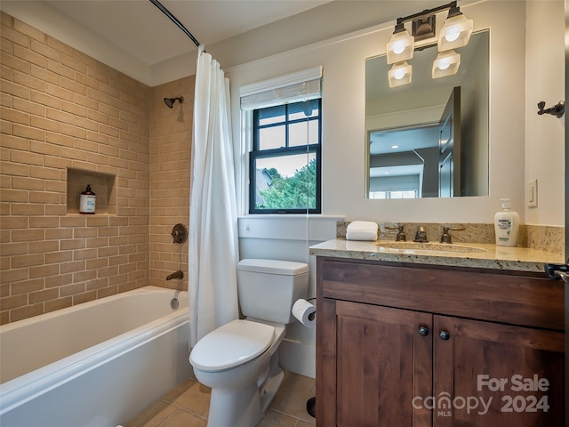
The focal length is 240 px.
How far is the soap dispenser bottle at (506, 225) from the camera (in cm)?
111.9
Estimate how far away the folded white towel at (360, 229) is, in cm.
131.4
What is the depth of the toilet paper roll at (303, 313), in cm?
124.7
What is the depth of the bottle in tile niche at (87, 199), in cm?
182.1
